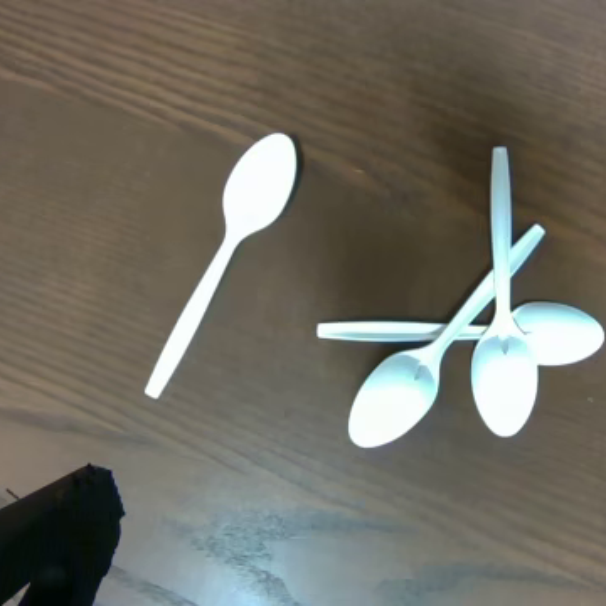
Question: What lateral offset separates the spoon at (x=258, y=186) from the gripper's fingertips?
Answer: It's 6.5 centimeters left.

Question: Would the tool's pointing direction hit within 5 centimeters of the white handle at (x=194, y=310)? (yes/no)
Answer: no

Question: Tell me if the thin pale utensil handle at (x=527, y=243) is further right than the fingers. (yes/no)
Answer: yes

Question: How far is it, along the gripper's heading, from the fingertips to the spoon at (x=258, y=186)?
Answer: Roughly 24.9 centimeters.

